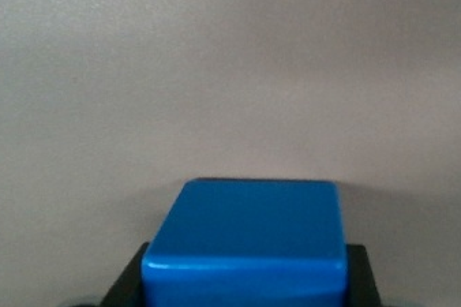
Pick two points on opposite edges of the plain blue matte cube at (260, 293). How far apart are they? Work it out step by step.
Real span ≈ 4.7 cm
Edges: (146, 293), (344, 293)
Span in pixels = 344 − 146 = 198 px
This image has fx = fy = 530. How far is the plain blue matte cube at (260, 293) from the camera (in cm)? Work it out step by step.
Distance from the camera = focal length × real span ÷ span in pixels = 530 × 4.7 ÷ 198 = 12.6 cm
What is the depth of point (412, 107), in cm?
16.3
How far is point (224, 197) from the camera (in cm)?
15.8
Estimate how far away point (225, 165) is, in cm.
17.1
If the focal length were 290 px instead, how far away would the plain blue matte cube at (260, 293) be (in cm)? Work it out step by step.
Distance from the camera = focal length × real span ÷ span in pixels = 290 × 4.7 ÷ 198 = 6.9 cm
